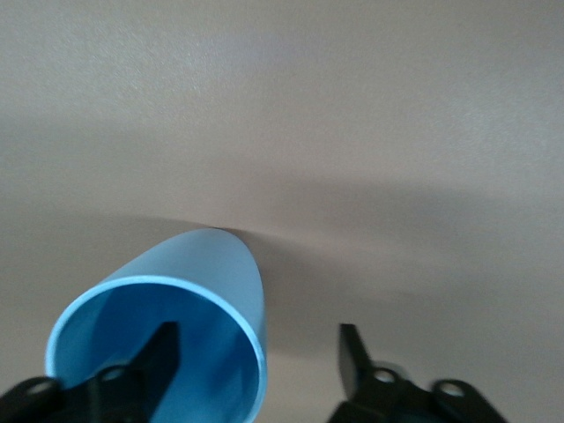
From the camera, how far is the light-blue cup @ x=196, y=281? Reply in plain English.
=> From the lens, the light-blue cup @ x=196, y=281 is about 0.114 m away.
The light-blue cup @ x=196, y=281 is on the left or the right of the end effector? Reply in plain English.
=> In this image, the light-blue cup @ x=196, y=281 sits on the gripper's left.
